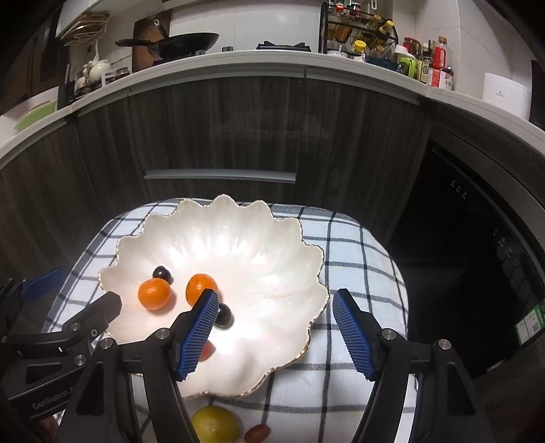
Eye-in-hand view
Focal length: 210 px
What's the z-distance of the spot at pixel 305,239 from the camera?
35.9 centimetres

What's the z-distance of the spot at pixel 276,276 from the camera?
28.6 centimetres

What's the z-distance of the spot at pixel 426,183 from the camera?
50.2 centimetres

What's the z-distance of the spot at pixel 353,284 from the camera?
28.9 centimetres

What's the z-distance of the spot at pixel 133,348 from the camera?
6.3 centimetres

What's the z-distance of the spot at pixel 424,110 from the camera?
43.8 centimetres

